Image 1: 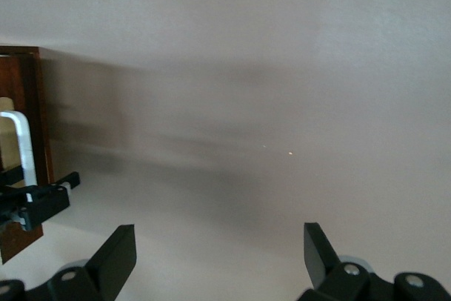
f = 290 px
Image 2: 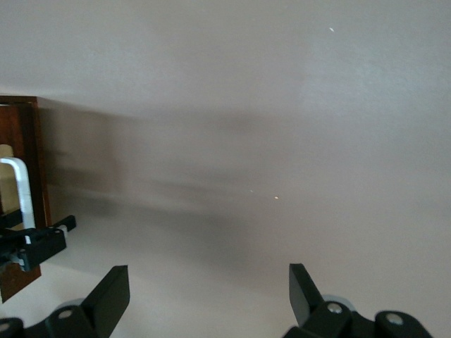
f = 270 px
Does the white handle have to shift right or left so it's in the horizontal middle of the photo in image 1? right
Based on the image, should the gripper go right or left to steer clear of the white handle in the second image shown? right
